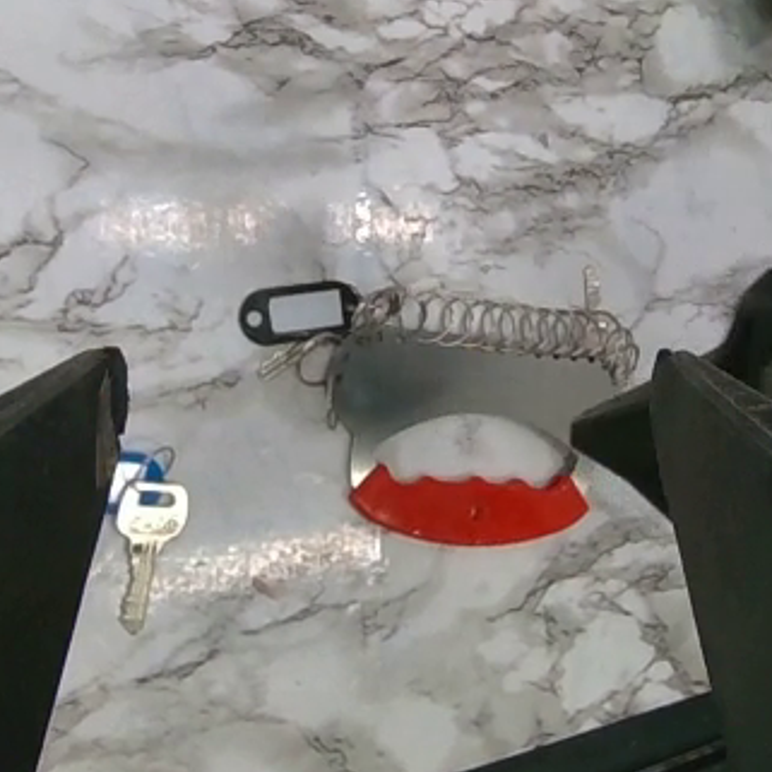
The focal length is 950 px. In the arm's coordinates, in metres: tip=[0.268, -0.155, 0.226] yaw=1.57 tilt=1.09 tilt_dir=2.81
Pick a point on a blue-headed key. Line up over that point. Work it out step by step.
Blue-headed key: pixel (143, 499)
Spot straight below the gripper: (87, 373)
Offset right in the image ~ 0.021 m
Offset up in the image ~ -0.045 m
Image right, in the arm's axes = (cos(yaw), sin(yaw)) = (cos(1.57), sin(1.57)) = (0.001, 1.000)
Image up, in the arm's axes = (-sin(yaw), cos(yaw)) = (-1.000, 0.001)
Move = offset right * image right + offset up * image up = 0.021 * (0.001, 1.000) + (-0.045) * (-1.000, 0.001) = (0.045, 0.021) m
New position = tip + move = (0.268, -0.155) + (0.045, 0.021) = (0.313, -0.134) m
Distance to move = sqrt(0.045**2 + 0.021**2) = 0.050 m
Lined up before moving (within 0.02 m)? 0.050 >= 0.02, so no
